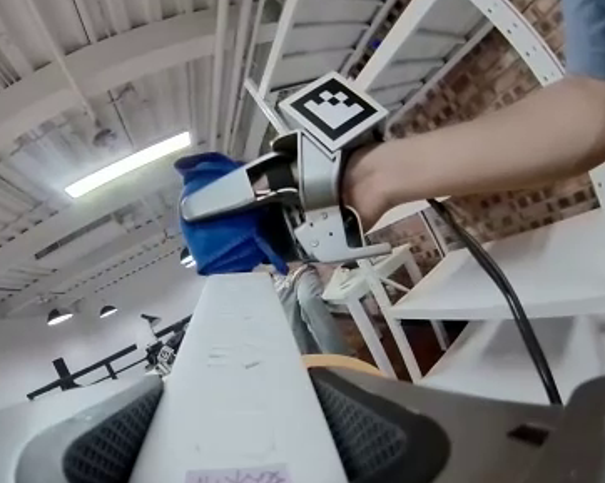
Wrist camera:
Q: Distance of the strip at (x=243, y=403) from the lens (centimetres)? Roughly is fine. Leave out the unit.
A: 7
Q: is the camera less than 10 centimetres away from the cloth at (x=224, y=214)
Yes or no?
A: No.
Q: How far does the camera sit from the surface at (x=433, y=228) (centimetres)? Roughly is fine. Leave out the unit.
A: 159
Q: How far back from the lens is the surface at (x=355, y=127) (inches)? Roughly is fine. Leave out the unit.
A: 7
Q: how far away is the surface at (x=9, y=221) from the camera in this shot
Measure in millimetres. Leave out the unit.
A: 1596
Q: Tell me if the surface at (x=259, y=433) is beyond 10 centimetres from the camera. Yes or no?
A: No.
